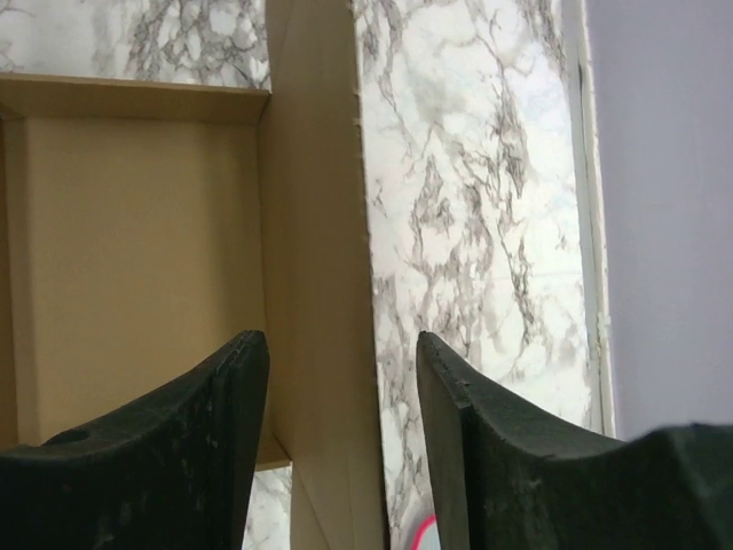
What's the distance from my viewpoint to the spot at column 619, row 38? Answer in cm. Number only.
50.5
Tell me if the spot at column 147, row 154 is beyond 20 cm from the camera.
yep
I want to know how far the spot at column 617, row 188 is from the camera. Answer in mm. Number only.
519
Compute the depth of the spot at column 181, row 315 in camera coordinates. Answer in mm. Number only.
374
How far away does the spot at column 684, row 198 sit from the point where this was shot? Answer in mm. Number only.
452
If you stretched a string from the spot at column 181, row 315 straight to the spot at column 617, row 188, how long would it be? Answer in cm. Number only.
44.3
